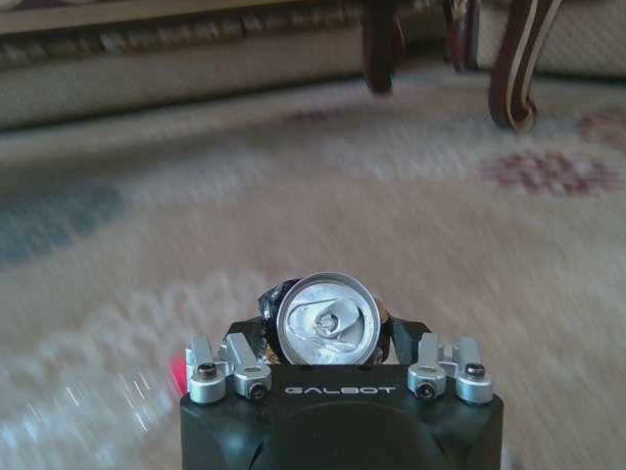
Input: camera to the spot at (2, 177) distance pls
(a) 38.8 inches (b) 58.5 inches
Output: (a) 38.8 inches
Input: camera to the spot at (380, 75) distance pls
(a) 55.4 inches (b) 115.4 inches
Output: (a) 55.4 inches
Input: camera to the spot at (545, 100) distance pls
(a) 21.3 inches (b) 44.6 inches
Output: (b) 44.6 inches
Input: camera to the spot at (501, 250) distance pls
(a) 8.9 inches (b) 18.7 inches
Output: (b) 18.7 inches
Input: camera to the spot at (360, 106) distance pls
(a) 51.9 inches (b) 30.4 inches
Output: (a) 51.9 inches
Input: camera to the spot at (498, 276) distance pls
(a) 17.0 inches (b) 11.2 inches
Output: (a) 17.0 inches
